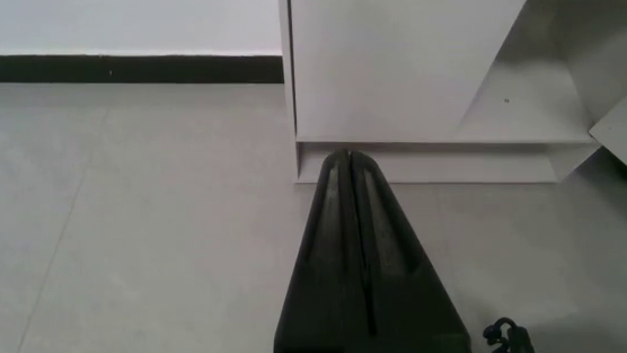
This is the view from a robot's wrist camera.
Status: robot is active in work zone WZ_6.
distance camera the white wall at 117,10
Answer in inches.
23.7
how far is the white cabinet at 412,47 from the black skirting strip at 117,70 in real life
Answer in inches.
21.9
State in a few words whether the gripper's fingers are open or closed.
Closed together
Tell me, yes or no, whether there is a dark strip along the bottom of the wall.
Yes, a dark strip runs along the bottom of the wall.
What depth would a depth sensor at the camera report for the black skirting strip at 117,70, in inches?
27.0
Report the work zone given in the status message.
The work zone is WZ_6.
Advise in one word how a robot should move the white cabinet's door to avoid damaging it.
Gently
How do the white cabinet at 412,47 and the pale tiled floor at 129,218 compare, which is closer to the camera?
white cabinet
